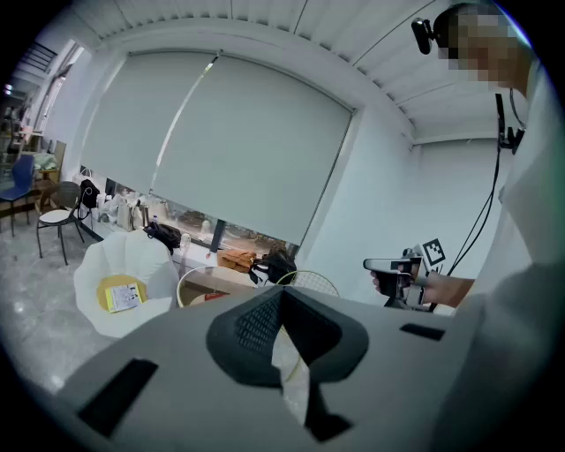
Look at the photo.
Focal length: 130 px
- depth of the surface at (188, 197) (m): 1.14
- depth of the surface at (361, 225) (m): 1.30
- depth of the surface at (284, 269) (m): 1.22
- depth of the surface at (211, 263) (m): 1.16
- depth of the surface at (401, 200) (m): 1.34
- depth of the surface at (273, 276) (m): 1.26
